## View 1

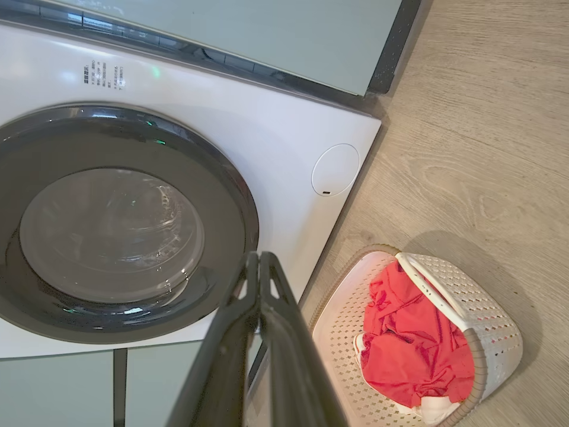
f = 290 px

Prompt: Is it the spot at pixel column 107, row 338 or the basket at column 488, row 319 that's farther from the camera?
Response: spot at pixel column 107, row 338

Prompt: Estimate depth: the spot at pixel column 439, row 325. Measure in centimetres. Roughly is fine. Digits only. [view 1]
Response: 42

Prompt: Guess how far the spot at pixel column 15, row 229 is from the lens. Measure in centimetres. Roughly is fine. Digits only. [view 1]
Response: 41

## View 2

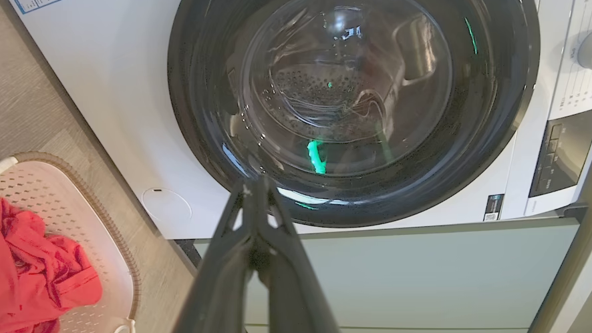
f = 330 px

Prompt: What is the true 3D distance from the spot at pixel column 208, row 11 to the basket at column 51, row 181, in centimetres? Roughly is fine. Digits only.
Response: 29

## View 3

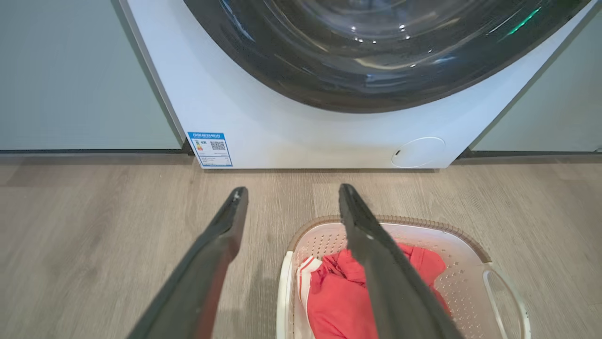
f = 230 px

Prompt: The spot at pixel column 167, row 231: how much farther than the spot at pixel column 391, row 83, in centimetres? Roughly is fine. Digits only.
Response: 15

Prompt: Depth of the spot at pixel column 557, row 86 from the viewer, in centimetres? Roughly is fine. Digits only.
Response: 40

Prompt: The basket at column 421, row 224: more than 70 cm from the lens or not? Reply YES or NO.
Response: NO.

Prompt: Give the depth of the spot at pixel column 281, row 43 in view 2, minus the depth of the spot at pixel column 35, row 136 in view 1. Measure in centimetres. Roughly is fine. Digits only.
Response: 12

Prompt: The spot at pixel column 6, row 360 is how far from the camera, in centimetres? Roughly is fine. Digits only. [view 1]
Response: 54

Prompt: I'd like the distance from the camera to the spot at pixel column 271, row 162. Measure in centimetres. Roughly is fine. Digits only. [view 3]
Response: 52

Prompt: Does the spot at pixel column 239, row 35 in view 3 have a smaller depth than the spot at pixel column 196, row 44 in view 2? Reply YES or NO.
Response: YES.

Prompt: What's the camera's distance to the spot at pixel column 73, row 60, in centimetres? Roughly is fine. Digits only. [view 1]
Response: 34

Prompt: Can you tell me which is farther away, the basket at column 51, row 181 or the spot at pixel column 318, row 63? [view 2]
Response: spot at pixel column 318, row 63

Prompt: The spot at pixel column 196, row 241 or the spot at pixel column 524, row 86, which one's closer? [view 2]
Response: spot at pixel column 524, row 86

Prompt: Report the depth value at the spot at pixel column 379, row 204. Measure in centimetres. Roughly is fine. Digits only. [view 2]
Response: 56

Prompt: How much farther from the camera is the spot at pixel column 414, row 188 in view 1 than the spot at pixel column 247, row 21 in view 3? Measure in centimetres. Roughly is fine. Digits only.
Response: 29

